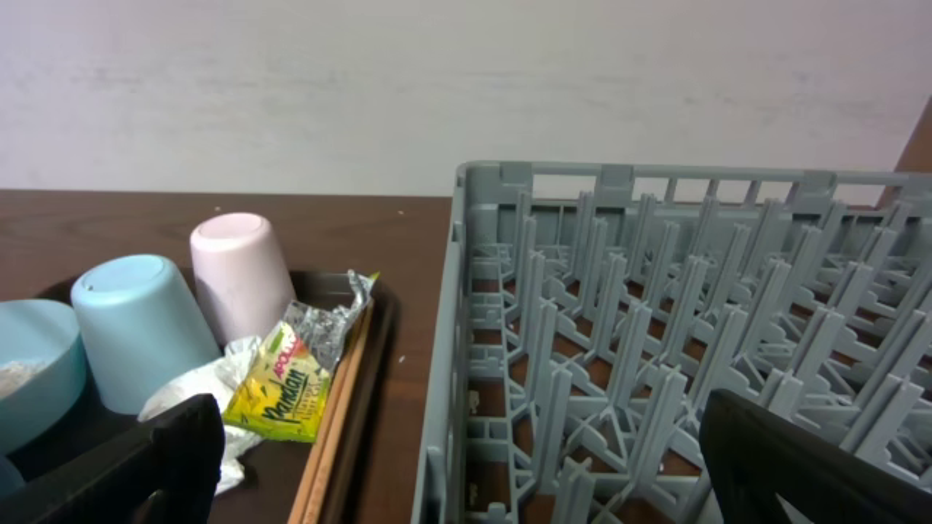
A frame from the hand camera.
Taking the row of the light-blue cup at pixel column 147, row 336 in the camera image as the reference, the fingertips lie below it.
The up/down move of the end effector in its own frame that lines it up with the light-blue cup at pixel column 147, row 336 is 8.9 cm down.
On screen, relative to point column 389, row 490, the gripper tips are higher.
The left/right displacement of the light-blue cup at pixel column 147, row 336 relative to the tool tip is 19.1 cm to the left.
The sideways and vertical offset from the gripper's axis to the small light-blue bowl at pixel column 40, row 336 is 30.4 cm to the left and 11.8 cm down.
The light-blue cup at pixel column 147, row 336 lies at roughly 28.4 cm from the camera.
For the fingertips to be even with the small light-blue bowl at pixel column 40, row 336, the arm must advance 20.8 cm.
